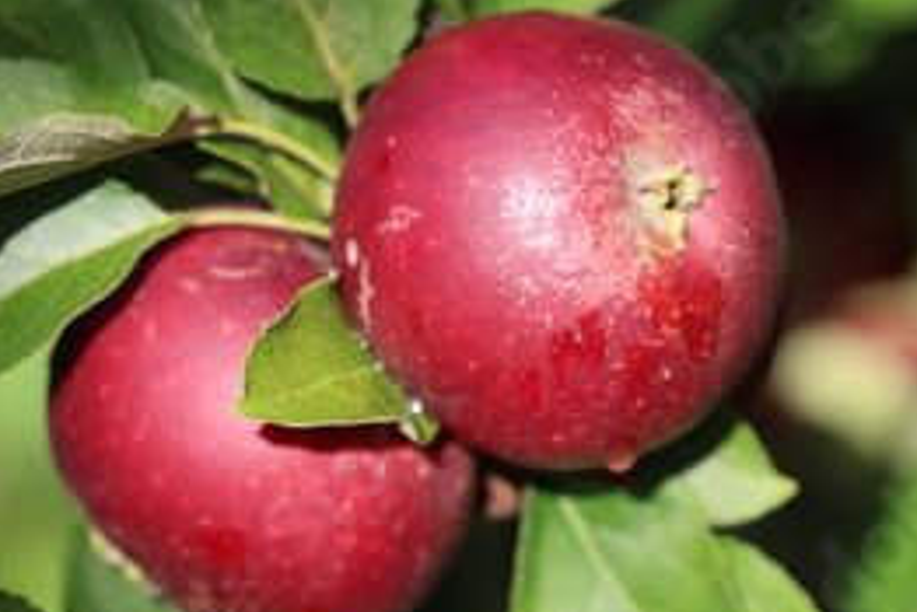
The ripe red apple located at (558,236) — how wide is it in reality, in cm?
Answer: 6cm
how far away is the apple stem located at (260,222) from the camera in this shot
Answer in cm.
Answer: 52cm
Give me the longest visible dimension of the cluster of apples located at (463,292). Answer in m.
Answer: 0.11m
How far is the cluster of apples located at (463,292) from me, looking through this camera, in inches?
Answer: 19in
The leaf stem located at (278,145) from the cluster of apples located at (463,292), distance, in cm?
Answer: 5cm
